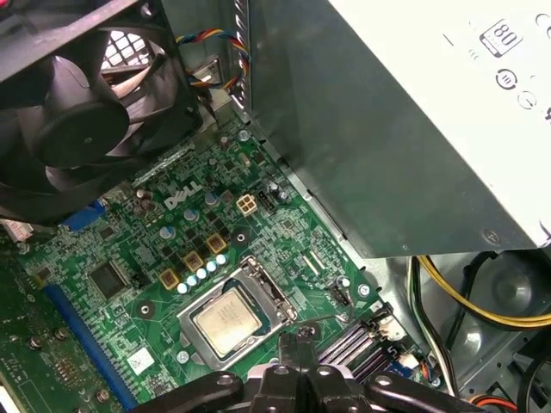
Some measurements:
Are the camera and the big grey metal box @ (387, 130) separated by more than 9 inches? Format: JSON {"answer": false}
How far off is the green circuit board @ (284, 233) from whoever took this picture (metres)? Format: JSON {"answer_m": 0.229}
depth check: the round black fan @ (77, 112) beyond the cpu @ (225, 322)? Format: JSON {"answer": false}
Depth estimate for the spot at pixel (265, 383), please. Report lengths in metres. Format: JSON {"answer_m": 0.100}
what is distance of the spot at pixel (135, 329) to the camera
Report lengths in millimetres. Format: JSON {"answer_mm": 213}
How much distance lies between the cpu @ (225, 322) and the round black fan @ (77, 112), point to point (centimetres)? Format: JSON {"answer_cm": 14.5}
